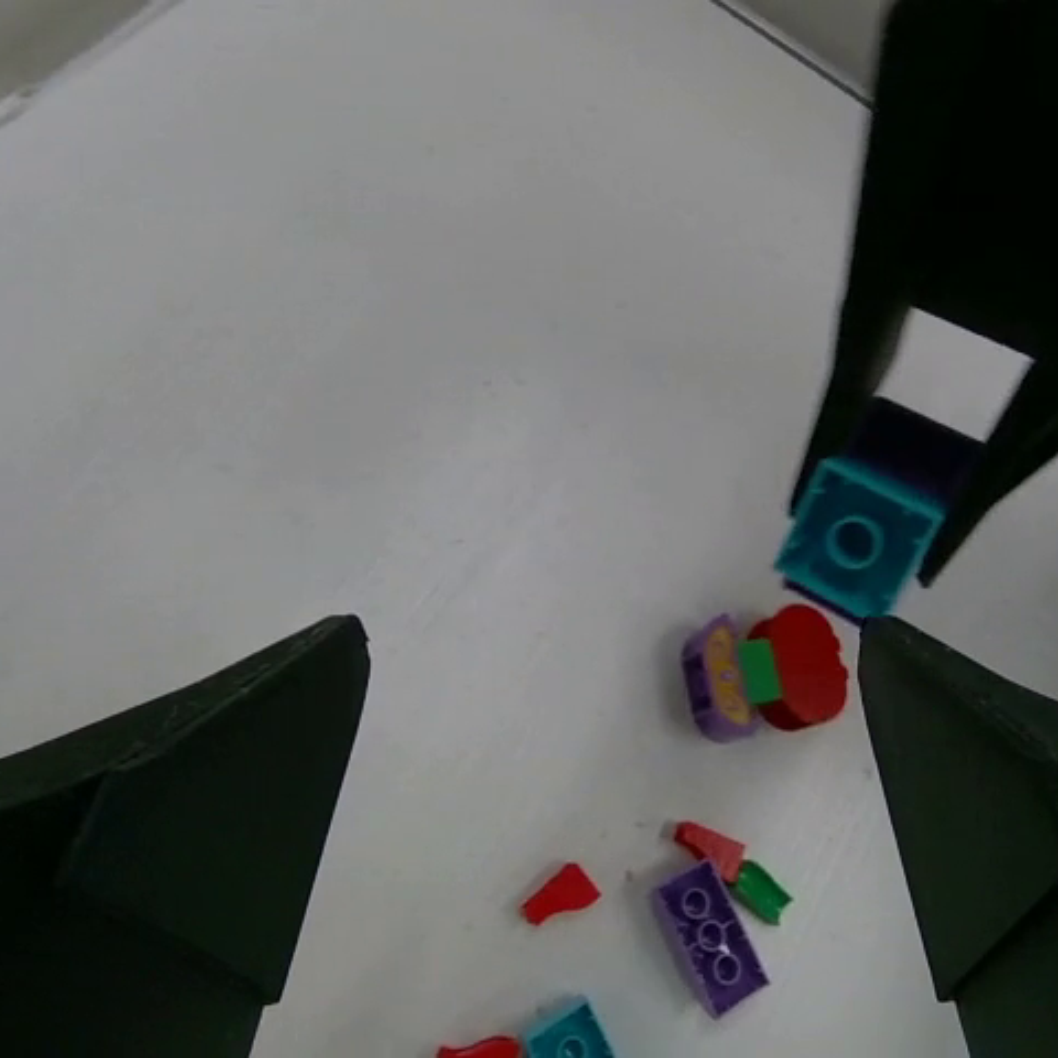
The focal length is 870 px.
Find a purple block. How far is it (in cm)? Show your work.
Position in the image: (693, 909)
Opposite edges: (677, 876), (740, 1002)
Size in the image = sqrt((740 - 677)^2 + (1002 - 876)^2) = 141 px
Physical size: about 6.3 cm
Depth = focal length * physical size / size in the image = 870 * 6.3 / 141 = 38.9 cm
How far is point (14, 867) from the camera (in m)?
0.07
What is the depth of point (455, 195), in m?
0.53
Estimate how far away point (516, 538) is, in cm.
46.2
